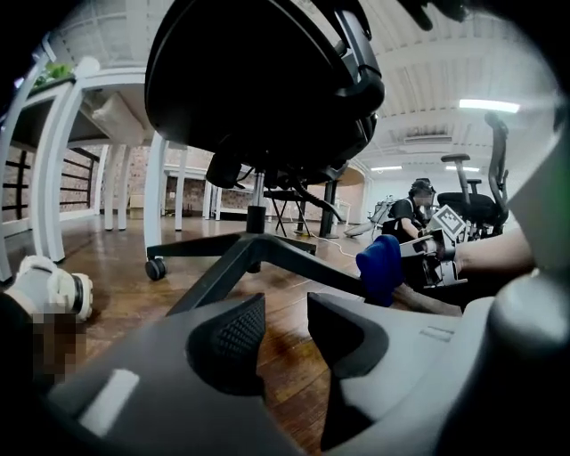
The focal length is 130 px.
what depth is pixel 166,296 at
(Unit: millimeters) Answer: 252
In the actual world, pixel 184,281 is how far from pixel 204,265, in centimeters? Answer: 12.9
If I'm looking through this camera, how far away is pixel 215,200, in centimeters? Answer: 213.3
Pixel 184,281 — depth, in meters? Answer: 0.332
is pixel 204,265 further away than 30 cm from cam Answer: Yes
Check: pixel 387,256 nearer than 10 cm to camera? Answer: No
